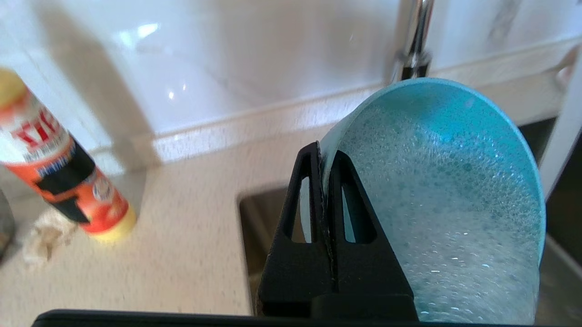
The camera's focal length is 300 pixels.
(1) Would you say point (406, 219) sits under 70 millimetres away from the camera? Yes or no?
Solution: No
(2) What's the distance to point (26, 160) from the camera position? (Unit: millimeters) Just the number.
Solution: 242
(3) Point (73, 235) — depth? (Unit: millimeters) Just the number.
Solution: 347
